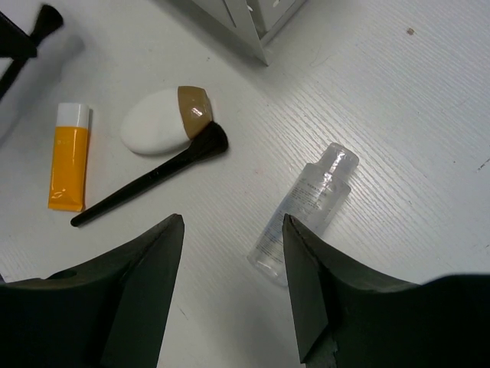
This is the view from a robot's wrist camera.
### Assuming the fingertips can cover 0.2 m in a straight line, is the black brush located at x=210, y=143 close enough for them to reach?
1. Yes
2. No
1.

### What horizontal direction in the frame should the orange tube located at x=66, y=188 be shifted so that it lines up with the gripper?
1. right
2. left
1.

### Would advancing the gripper 0.22 m along its pointing direction leave the fingertips short of the point level with the orange tube located at x=66, y=188?
1. Yes
2. No
2.

